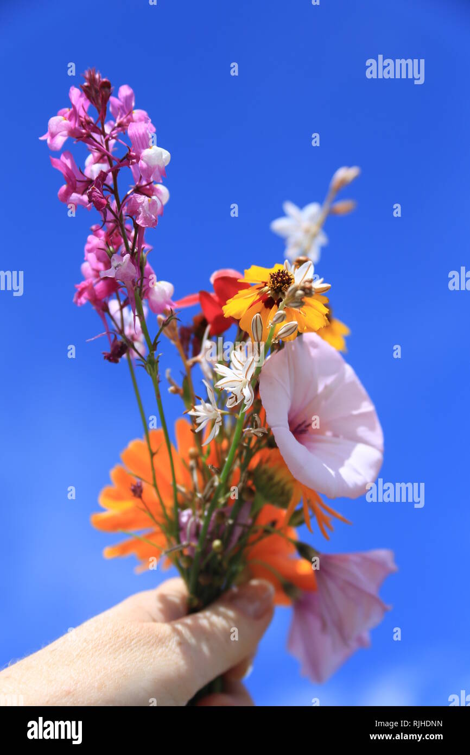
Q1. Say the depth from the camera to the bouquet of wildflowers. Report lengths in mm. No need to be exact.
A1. 301 mm

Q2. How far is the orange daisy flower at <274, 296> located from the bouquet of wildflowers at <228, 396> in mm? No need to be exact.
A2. 54 mm

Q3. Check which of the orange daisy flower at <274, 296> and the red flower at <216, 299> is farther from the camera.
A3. the red flower

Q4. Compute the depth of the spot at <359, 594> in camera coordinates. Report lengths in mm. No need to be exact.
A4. 366 mm

